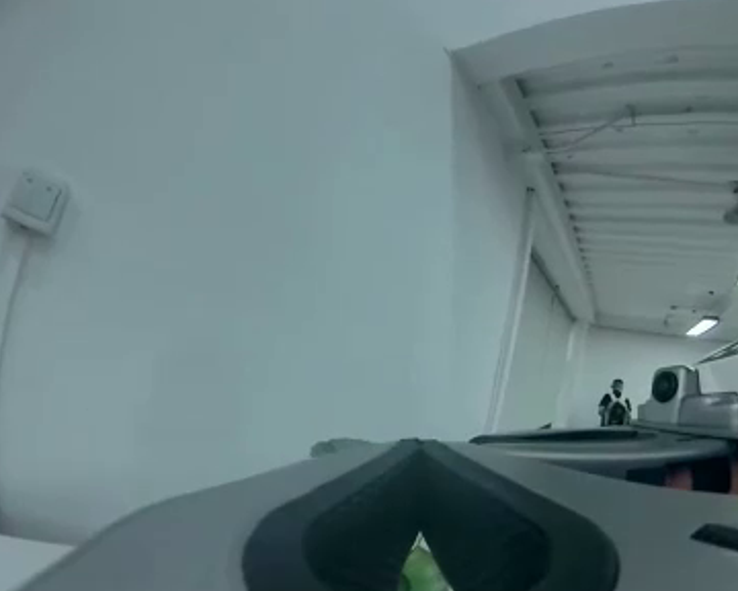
Input: Say whether the surface at x=480, y=427 is located less than 0.9 metres from the camera that shot this.
Output: No
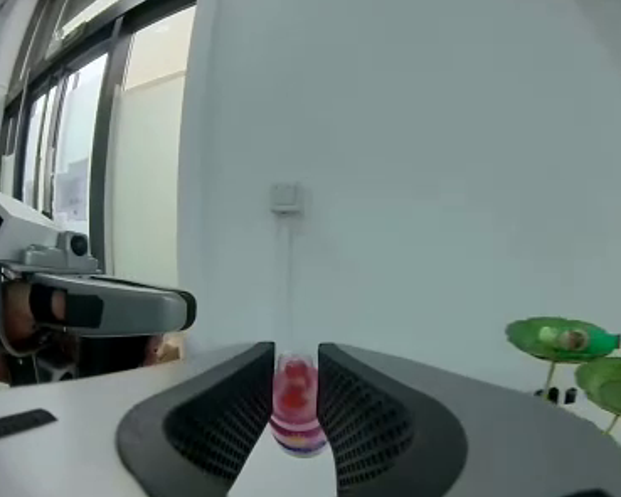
Input: Say whether the surface at x=241, y=374 is located less than 0.04 metres from the camera that shot this.
Output: No
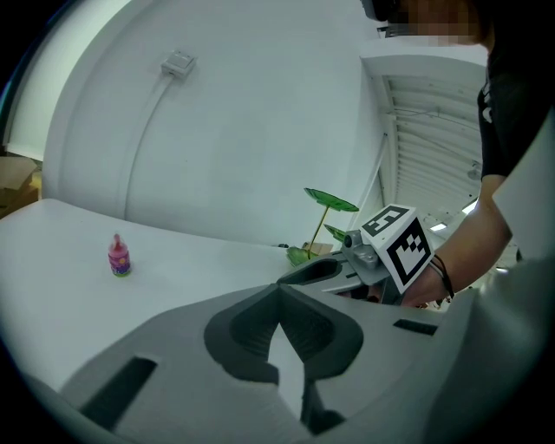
Input: Say whether the surface at x=323, y=305 is located less than 0.04 metres from the camera that shot this.
Output: No
